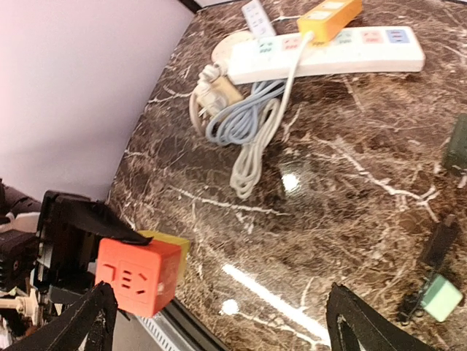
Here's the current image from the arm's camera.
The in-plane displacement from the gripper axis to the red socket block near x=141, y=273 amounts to 2.7 inches left and 2.5 inches down.
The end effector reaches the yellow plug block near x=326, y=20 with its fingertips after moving 5.4 inches right, 6.3 inches up and 11.3 inches forward.
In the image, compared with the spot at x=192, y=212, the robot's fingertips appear lower.
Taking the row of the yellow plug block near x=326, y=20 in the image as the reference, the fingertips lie below it.
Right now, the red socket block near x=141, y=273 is 4.6 inches from the gripper tips.
